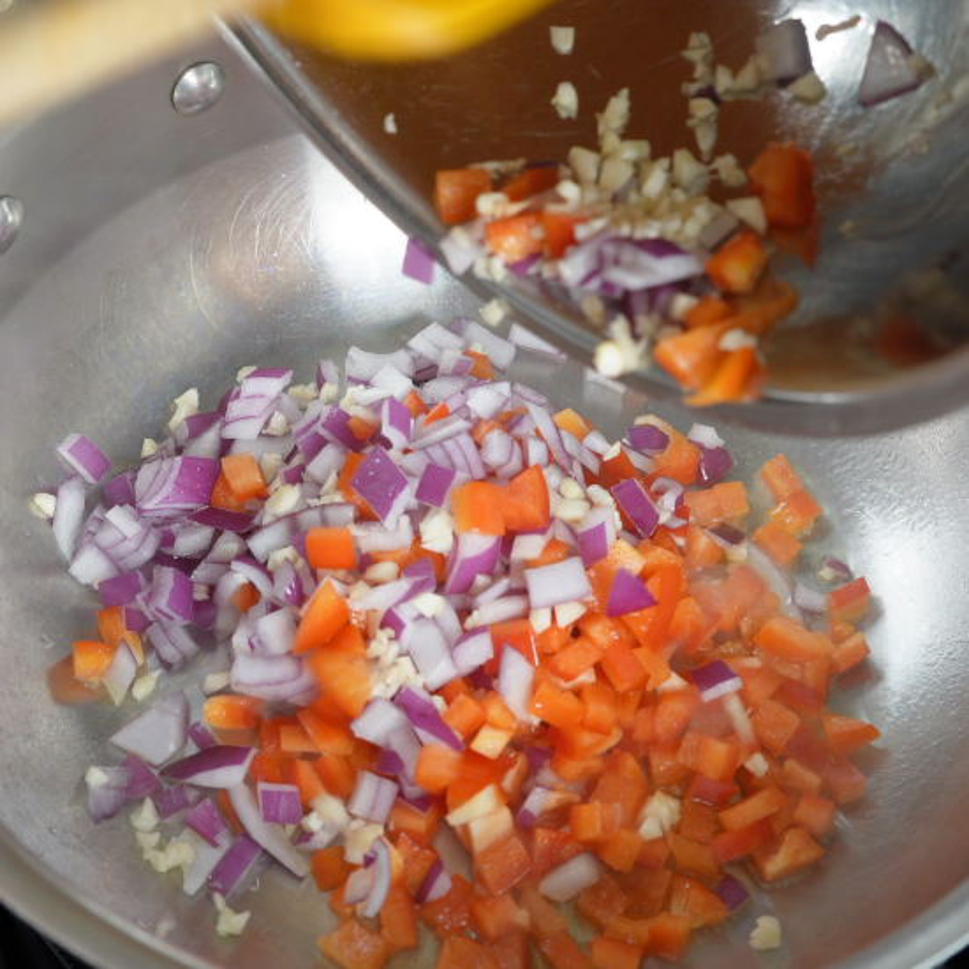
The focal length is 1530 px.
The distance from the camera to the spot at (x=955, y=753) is 43.1 centimetres.
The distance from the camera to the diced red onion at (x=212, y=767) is 42.9 centimetres.
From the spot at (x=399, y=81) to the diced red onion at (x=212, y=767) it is 19.4 centimetres.
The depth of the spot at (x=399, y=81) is 37.7 centimetres.
